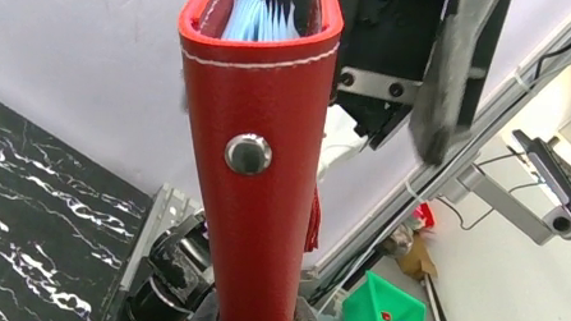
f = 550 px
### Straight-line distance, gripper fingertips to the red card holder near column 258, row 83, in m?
~0.083 metres

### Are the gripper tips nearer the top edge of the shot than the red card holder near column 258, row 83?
no

